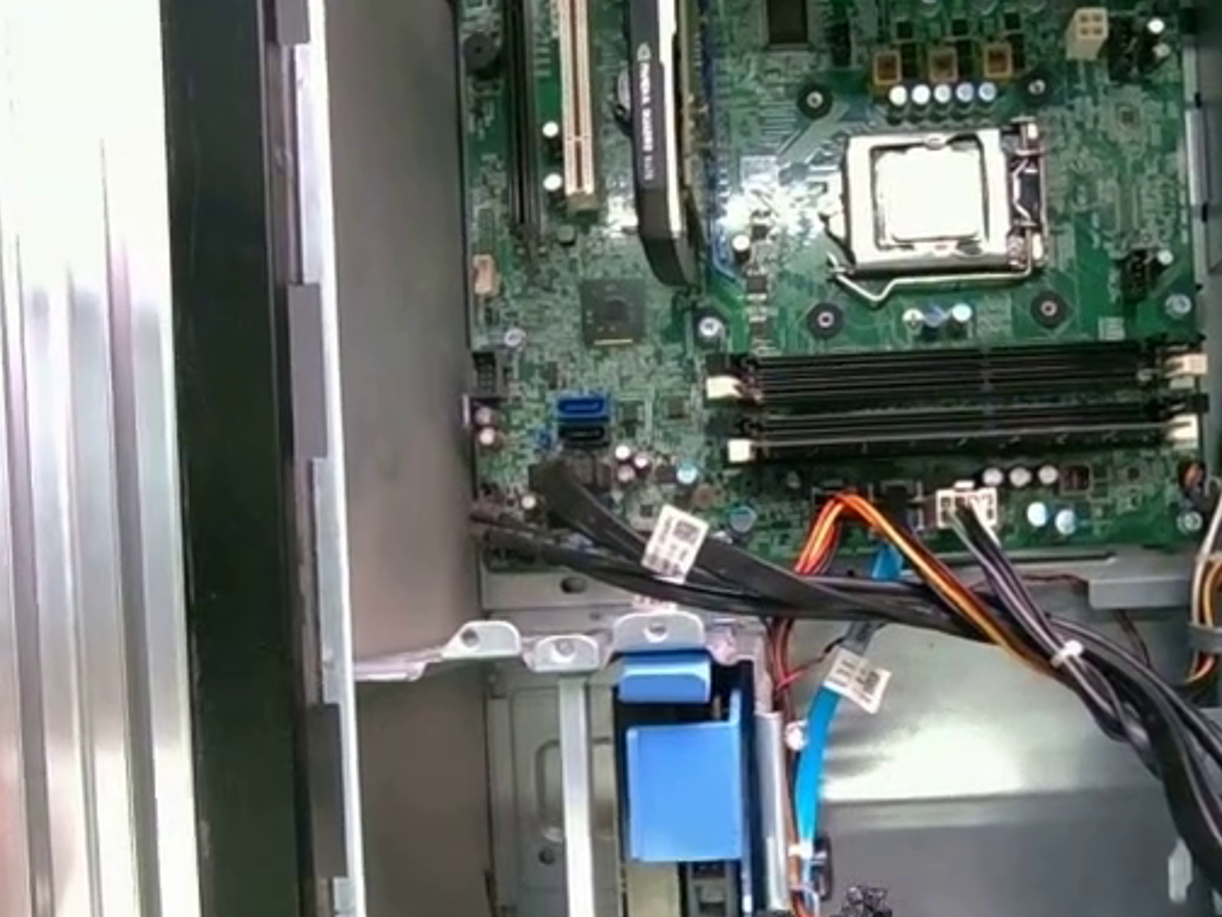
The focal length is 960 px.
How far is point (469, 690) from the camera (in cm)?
32.2
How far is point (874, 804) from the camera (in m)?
0.340
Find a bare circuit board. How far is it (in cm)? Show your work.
Location: (813, 238)
Endpoints: (471, 271), (1194, 271)
Span in the image = 1194 − 471 = 723 px
Physical span ≈ 24.3 cm
Distance from the camera = focal length × physical span / span in the image = 960 × 24.3 / 723 = 32.3 cm
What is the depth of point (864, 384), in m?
0.313
